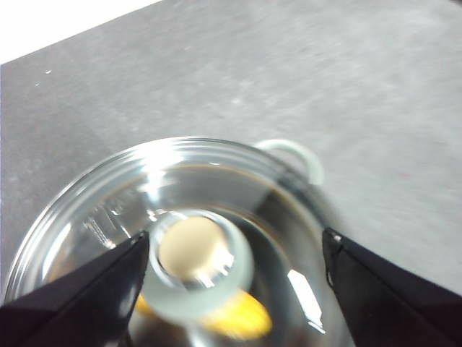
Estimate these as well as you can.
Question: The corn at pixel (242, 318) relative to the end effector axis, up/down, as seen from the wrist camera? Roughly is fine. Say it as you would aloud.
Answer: Fourteen centimetres down

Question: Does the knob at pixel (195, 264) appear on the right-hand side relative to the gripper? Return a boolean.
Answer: False

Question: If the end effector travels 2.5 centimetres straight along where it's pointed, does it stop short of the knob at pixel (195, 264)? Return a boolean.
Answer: True

